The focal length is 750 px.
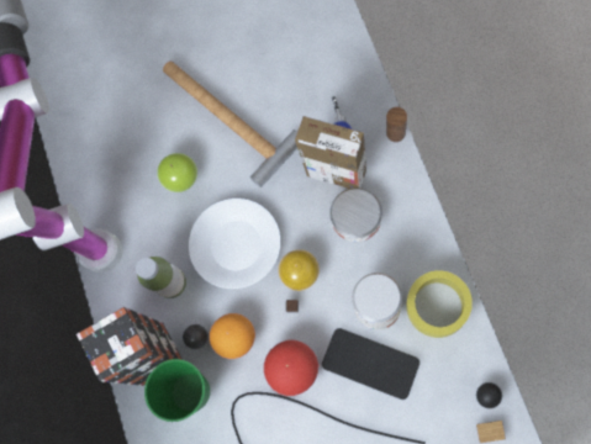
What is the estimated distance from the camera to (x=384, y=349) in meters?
1.176

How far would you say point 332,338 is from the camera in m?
1.189

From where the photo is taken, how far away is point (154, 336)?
1.127m

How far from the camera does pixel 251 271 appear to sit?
4.034 feet

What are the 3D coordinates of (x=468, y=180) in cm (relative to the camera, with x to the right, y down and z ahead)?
(50.1, -12.0, 215.8)

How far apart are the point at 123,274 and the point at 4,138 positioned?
1.146 ft

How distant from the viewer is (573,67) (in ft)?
7.239

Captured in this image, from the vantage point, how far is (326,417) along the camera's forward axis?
1169 mm

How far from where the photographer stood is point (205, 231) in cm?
125.4

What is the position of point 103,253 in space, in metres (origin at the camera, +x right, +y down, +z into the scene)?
(-0.307, 0.051, 1.229)

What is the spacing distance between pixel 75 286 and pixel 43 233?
0.626 m

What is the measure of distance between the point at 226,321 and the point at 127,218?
0.875ft

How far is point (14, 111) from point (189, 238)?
0.346 m

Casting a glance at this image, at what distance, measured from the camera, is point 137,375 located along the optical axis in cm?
112.4

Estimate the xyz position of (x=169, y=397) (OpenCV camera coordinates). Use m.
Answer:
(-0.195, 0.274, 1.187)

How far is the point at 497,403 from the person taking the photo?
1.114 metres
